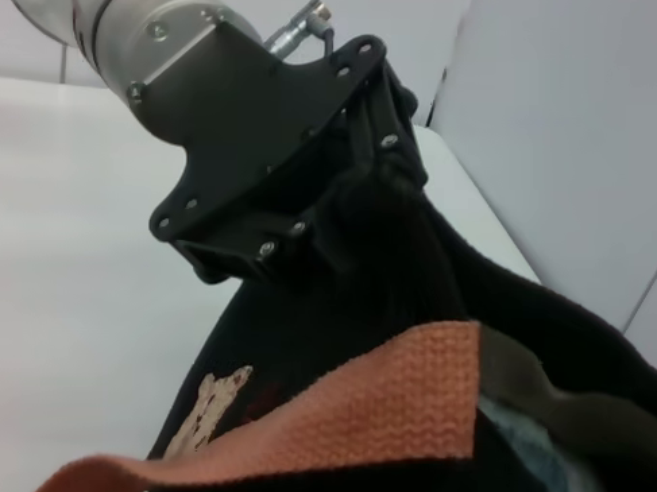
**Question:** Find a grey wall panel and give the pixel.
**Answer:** column 638, row 107

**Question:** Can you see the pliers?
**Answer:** no

